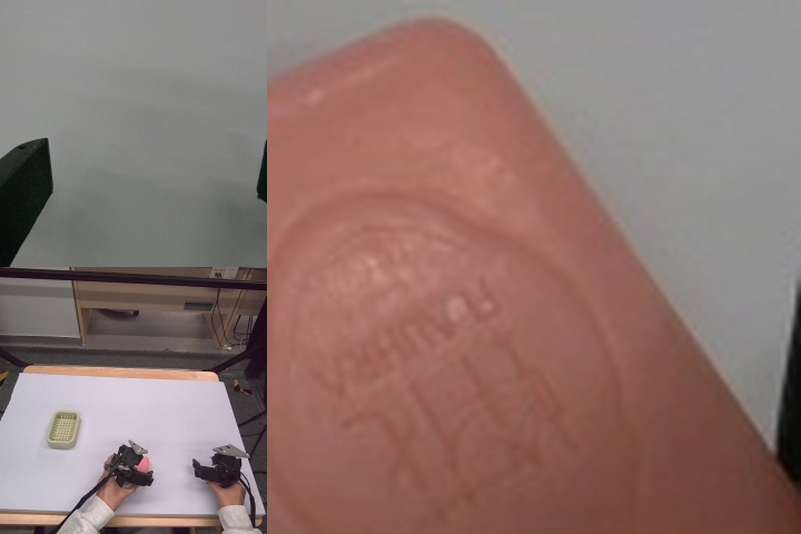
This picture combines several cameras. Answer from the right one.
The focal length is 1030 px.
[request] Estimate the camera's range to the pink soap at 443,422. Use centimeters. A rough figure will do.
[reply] 10 cm
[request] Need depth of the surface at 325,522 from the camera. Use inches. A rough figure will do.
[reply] 4 in
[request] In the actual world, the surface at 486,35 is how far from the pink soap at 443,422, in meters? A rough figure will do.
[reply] 0.07 m
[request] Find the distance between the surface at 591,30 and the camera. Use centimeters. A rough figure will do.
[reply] 15 cm
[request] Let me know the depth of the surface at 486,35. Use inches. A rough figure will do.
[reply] 6 in
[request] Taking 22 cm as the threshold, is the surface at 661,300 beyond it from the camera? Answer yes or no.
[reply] no
